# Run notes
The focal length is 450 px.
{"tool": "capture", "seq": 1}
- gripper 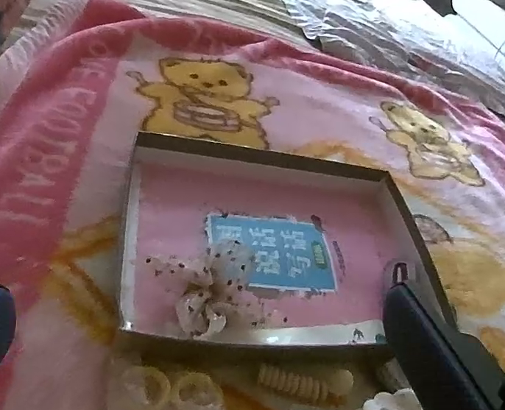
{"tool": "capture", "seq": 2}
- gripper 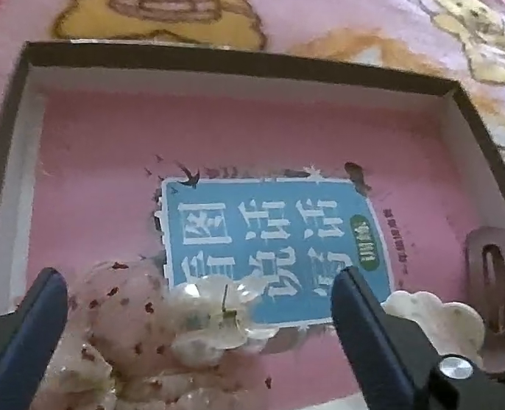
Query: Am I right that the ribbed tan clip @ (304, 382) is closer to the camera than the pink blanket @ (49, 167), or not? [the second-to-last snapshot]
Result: yep
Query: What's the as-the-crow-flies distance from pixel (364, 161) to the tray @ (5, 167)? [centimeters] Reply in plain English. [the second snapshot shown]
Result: They're about 21.0cm apart.
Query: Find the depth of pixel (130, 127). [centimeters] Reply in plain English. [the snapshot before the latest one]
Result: Estimated at 49.6cm.
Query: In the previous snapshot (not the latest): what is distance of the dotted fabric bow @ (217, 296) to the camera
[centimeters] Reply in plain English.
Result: About 35.2cm.
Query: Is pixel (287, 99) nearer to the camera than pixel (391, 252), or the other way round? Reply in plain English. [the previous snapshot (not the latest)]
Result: Going with pixel (391, 252).
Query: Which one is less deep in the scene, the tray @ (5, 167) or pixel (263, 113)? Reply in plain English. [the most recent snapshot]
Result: That would be the tray @ (5, 167).
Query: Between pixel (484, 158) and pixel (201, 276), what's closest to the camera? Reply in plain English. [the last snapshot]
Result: Pixel (201, 276), I think.
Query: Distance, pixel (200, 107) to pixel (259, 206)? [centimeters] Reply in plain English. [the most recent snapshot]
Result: roughly 7.3cm
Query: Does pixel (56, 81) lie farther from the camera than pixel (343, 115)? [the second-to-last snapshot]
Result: nope
